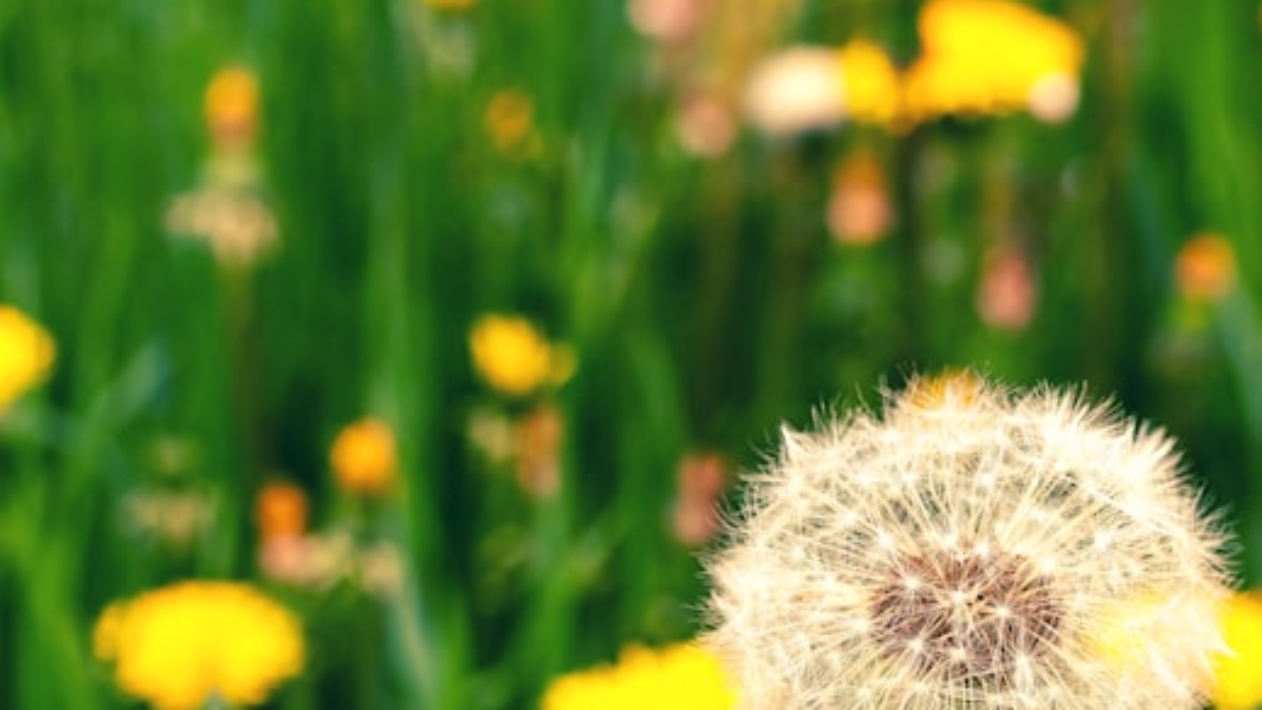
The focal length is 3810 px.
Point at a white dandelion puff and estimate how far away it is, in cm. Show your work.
Pixel: (971, 621)
Edge pixels: (713, 652), (1224, 577)
Apparent size = sqrt((1224 - 713)^2 + (652 - 577)^2) = 516 px
Actual size: about 4.8 cm
Depth = focal length * actual size / apparent size = 3810 * 4.8 / 516 = 35.4 cm
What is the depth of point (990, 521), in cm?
35.6
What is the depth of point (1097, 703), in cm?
35.4
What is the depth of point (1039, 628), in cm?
35.2
